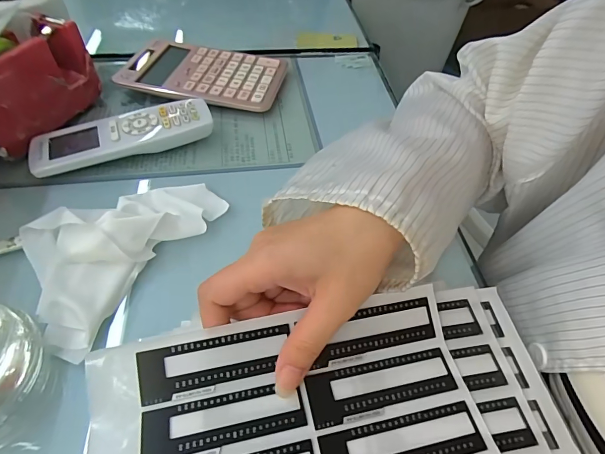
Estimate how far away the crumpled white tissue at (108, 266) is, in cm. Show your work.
Edges: (204, 184), (48, 345)
Real span ≈ 16.9 cm
Apparent span = √((204 − 48)² + (345 − 184)²) = 224 px
Focal length ≈ 390 px
Distance from the camera = focal length × real span ÷ apparent span = 390 × 16.9 ÷ 224 = 29.4 cm
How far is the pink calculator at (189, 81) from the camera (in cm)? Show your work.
Edges: (127, 63), (280, 87)
Real span ≈ 18.1 cm
Apparent span = √((280 − 127)² + (87 − 63)²) = 155 px
Distance from the camera = focal length × real span ÷ apparent span = 390 × 18.1 ÷ 155 = 45.5 cm
